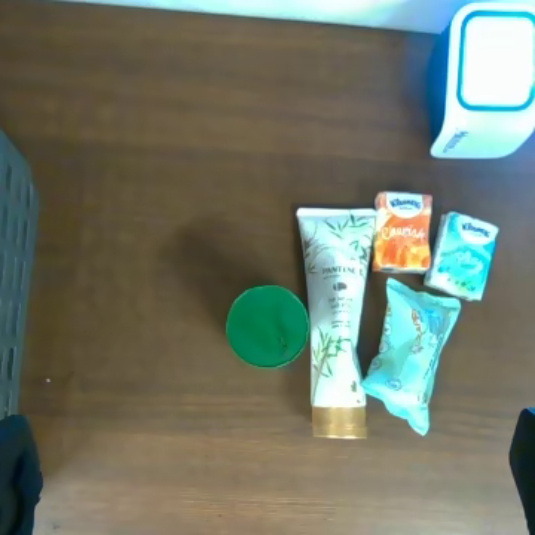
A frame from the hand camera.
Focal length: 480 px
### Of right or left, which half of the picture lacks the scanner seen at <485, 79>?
left

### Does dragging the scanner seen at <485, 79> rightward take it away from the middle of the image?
yes

